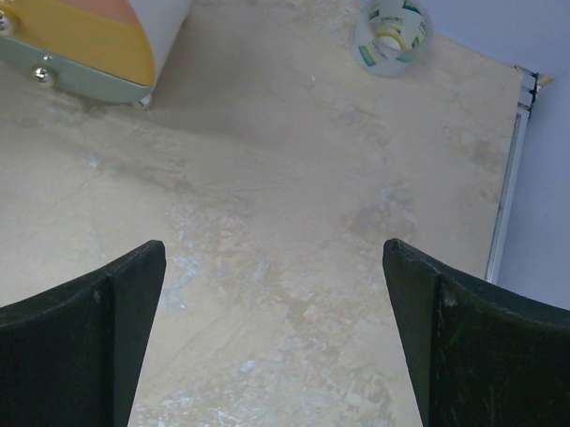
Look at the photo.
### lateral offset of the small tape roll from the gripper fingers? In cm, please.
16 centimeters right.

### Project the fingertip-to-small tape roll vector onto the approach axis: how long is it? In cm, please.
41 centimeters ahead.

